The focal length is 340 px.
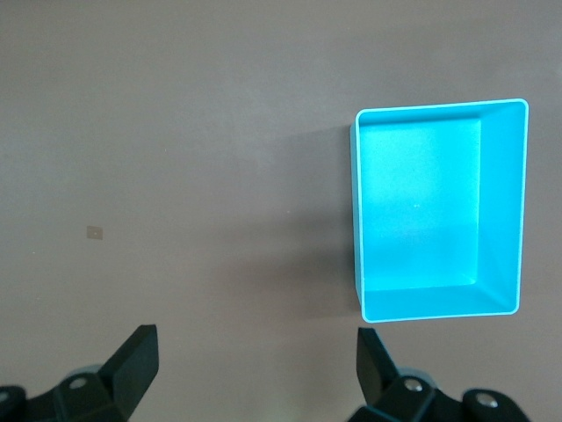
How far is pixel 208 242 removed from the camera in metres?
0.605

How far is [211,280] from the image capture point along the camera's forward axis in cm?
61.6

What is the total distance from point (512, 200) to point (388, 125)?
21.5 centimetres

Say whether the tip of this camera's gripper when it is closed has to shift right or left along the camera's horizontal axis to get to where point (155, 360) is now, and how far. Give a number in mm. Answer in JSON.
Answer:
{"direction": "left", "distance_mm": 46}

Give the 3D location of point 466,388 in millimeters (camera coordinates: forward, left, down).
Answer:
(630, -344, 329)

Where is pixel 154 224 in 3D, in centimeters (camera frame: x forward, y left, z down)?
(60.3, 22.9, 2.2)

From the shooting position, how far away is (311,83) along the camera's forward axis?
0.556 m

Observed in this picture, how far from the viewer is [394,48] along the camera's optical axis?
1.783 ft

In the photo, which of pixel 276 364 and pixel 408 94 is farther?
pixel 276 364

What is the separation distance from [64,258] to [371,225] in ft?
1.832

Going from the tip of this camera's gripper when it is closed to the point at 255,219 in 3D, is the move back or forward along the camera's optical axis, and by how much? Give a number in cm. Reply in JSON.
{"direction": "forward", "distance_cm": 43.1}

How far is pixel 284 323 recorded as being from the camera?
624 mm

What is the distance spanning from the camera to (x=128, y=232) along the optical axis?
0.606m

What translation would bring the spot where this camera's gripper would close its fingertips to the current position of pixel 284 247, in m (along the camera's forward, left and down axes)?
(0.438, -0.012, 0.002)

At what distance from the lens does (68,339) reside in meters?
0.643

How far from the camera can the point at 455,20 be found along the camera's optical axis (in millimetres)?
535

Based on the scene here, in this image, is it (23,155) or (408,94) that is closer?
(408,94)

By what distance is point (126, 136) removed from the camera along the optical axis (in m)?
0.579

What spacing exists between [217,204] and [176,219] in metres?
0.078

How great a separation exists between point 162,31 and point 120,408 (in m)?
0.583

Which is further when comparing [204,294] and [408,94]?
[204,294]

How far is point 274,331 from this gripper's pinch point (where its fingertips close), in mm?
491

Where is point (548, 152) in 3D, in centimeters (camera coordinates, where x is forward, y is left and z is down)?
(56.2, -44.2, -10.0)

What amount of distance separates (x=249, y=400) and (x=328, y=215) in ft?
1.277

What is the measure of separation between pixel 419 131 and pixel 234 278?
15.98 inches
